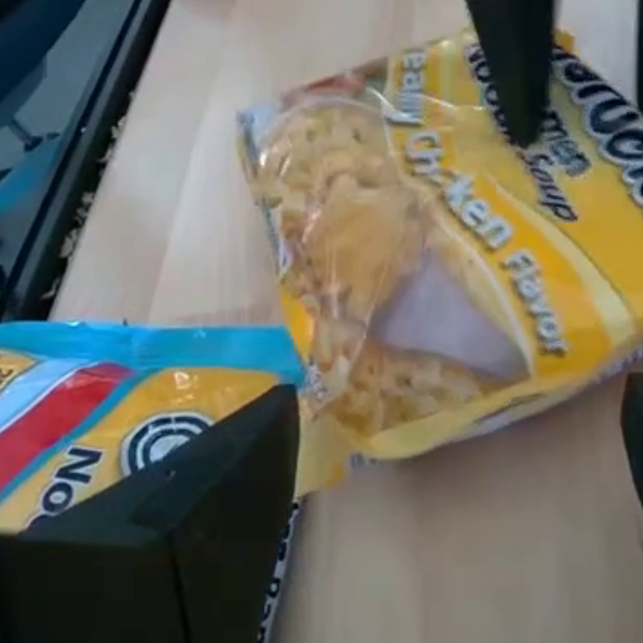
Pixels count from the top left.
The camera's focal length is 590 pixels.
Operator: Tell me the distance from the camera to the yellow Maruchan packet near <497, 265>.
(A) 12cm
(B) 20cm
(C) 55cm
(D) 33cm
Robot: A
Operator: Should the arm shift up or down, in the image from its camera, to be aimed at the yellow Maruchan packet near <497, 265>?
(A) up
(B) down
Robot: A
